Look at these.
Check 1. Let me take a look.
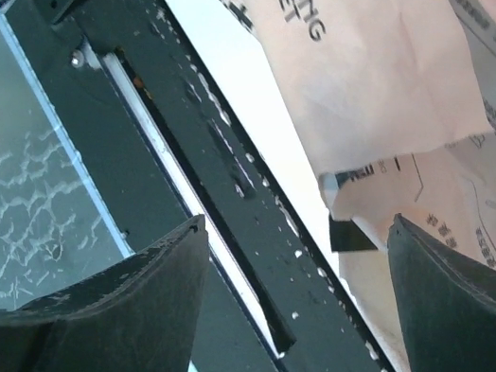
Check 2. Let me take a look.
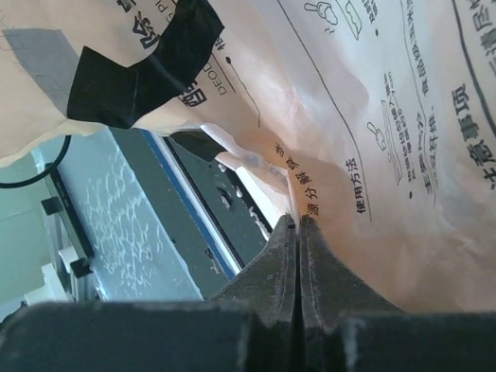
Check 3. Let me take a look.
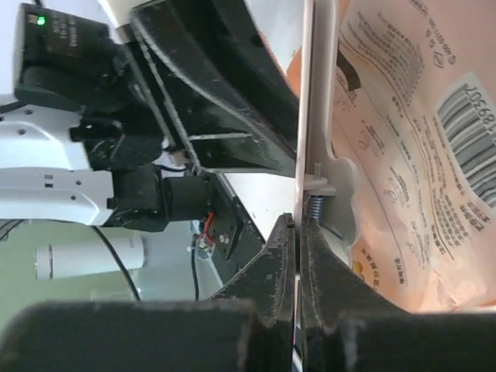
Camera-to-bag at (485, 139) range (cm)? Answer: 17.8 centimetres
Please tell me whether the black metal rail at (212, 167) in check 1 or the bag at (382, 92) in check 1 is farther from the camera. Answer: the black metal rail
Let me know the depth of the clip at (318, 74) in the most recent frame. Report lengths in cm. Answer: 13.8 centimetres
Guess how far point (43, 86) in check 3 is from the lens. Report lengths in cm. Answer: 29.0 centimetres
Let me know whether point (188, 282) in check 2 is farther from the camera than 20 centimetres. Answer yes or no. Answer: yes
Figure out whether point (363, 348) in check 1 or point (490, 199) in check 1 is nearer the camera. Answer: point (490, 199) in check 1
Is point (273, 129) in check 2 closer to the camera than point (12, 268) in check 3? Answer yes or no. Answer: yes
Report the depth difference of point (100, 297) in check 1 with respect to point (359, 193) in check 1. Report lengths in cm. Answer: -7.0 centimetres
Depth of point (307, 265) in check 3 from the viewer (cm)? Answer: 9.7 centimetres
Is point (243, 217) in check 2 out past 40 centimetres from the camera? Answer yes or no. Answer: no
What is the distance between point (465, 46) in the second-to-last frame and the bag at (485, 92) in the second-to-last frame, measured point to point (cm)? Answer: 1.1 centimetres
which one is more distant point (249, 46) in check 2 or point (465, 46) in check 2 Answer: point (249, 46) in check 2
